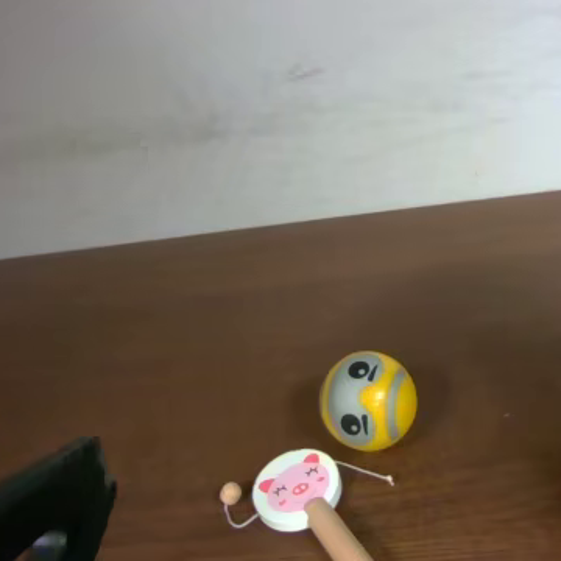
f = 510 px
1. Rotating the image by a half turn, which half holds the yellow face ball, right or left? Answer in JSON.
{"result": "left"}
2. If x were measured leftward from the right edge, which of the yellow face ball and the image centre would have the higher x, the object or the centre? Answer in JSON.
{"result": "the centre"}
